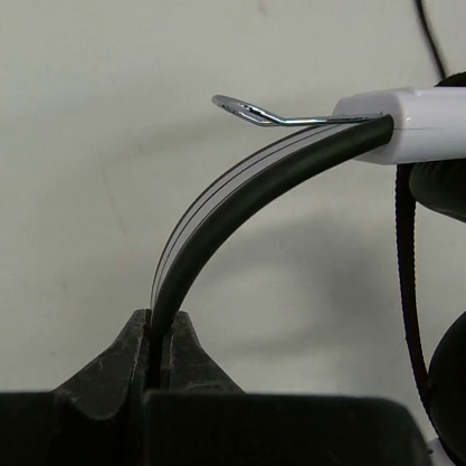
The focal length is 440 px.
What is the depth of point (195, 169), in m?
0.334
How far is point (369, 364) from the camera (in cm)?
31.4
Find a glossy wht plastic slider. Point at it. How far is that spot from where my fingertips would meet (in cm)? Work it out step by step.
Where the fingertips would meet: at (163, 321), depth ≈ 14.9 cm
Glossy wht plastic slider: at (441, 123), depth ≈ 10.0 cm
Ahead = object depth − fingertip depth = 10.0 − 14.9 = -4.9 cm
Right of the fingertips ≈ 6.6 cm
Down from the fingertips ≈ -5.1 cm
Total distance = √(ahead² + right² + down²) = √((-4.9)² + 6.6² + (-5.1)²) = 9.7 cm
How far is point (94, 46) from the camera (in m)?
0.347
